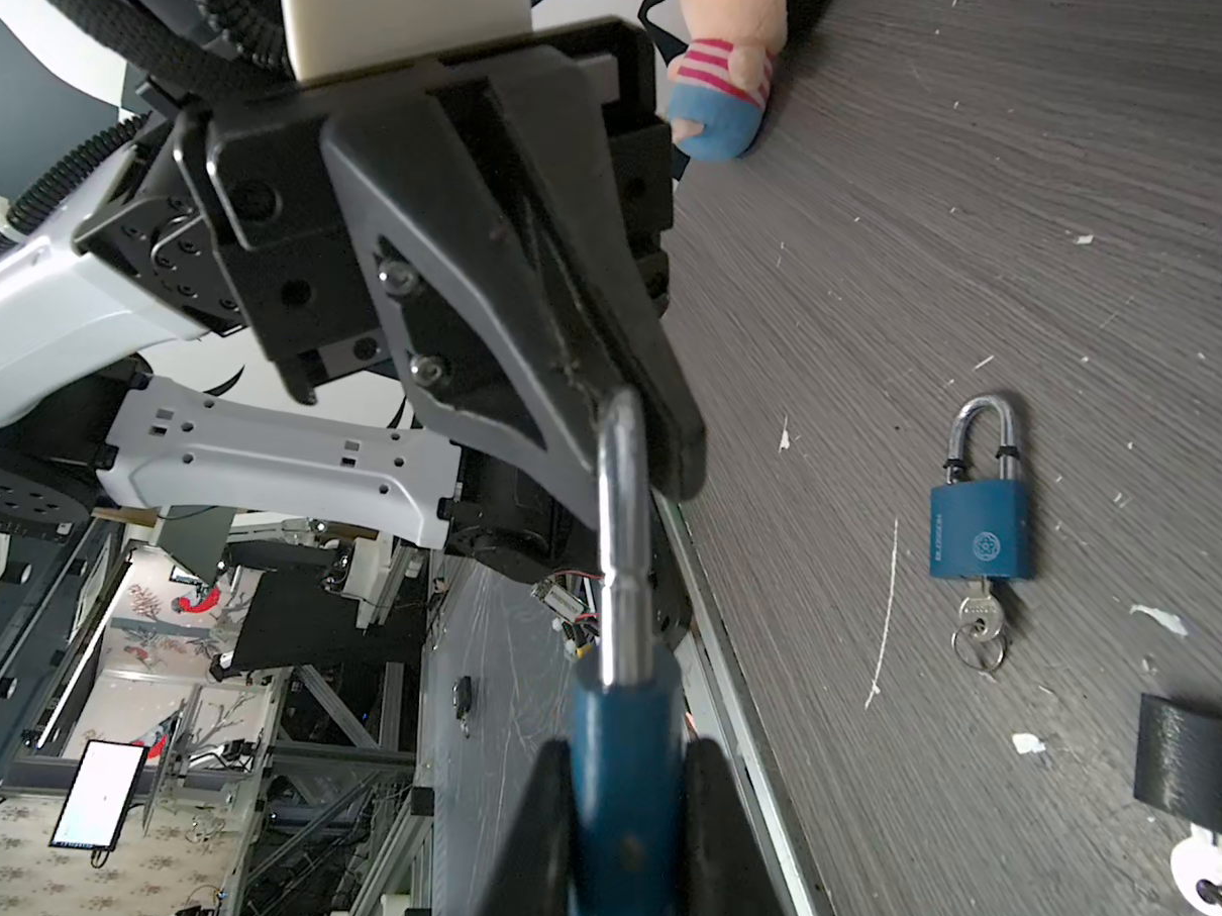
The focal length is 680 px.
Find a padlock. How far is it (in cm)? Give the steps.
Pixel: (982, 511)
Edge pixels: (980, 396), (980, 577)
Span in pixels = 577 - 396 = 181 px
Real span: about 7.4 cm
Depth = focal length * real span / span in pixels = 680 * 7.4 / 181 = 27.8 cm
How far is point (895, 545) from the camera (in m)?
0.309
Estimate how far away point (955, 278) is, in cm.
32.0
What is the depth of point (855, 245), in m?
0.390
